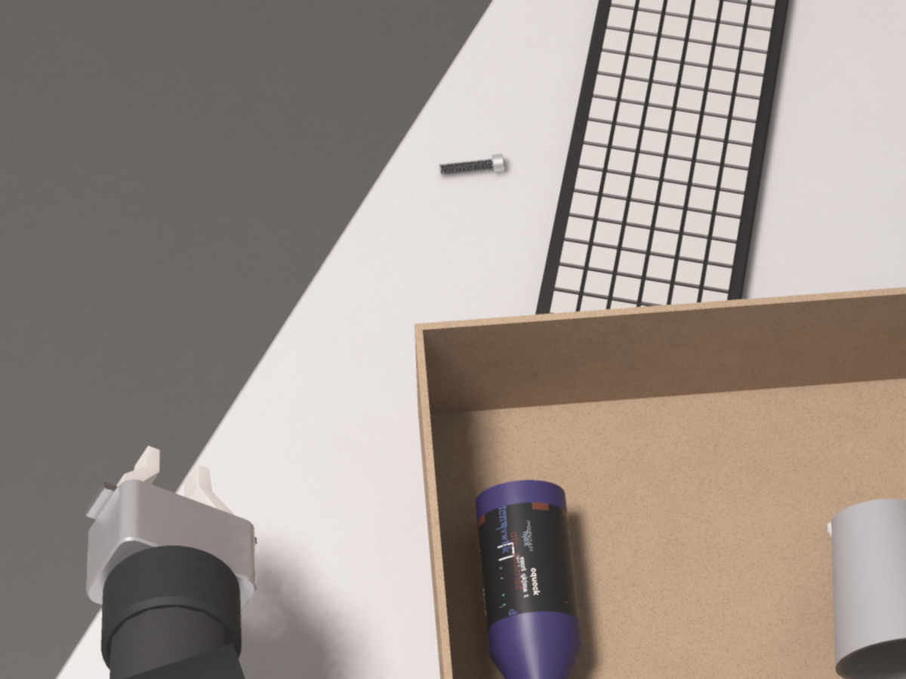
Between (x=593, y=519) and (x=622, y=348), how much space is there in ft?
0.367

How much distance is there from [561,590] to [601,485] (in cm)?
10.7

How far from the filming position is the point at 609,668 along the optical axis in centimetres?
150.3

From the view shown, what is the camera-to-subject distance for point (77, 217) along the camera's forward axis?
8.448 feet

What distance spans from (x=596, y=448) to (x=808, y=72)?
326 millimetres

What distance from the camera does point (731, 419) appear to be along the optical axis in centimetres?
158.0

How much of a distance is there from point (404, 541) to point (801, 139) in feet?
1.303

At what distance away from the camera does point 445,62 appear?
266.2 centimetres

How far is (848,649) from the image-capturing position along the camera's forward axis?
1.446 meters

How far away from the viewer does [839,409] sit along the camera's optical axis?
5.195 feet

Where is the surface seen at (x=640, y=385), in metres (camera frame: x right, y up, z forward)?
(0.119, -0.029, 1.570)

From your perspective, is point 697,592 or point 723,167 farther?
point 723,167

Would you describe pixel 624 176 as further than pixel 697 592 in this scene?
Yes

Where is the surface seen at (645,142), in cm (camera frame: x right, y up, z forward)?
(12.9, 13.2, 166.0)

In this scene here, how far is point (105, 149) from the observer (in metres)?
2.614

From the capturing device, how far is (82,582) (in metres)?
2.387

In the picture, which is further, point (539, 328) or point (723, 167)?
point (723, 167)

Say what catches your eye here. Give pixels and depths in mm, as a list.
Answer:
- bolt (474,165): 1661 mm
